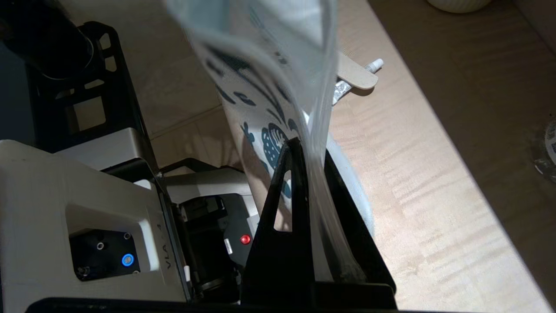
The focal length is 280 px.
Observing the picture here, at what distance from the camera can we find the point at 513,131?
28.1 cm

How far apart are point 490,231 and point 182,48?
4.309 feet

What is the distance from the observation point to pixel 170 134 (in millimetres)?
1132

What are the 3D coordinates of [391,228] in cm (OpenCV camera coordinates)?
(10.6, 6.9, 26.3)

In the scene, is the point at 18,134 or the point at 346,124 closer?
the point at 346,124

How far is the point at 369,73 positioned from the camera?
0.970 ft

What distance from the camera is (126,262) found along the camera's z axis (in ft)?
1.25

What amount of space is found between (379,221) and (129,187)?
0.925ft

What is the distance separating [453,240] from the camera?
10.06 inches

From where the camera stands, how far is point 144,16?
1.35 metres

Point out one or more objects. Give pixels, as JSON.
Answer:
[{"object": "bag", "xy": [269, 65]}]

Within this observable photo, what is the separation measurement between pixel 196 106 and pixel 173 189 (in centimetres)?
45.6

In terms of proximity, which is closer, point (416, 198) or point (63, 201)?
point (63, 201)

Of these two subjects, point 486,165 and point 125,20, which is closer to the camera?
point 486,165

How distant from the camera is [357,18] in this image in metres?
0.34

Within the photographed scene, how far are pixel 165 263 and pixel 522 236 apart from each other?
0.38 m

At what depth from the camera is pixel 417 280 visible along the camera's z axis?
248 mm

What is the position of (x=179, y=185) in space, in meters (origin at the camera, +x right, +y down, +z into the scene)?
(-0.291, 0.089, 0.819)
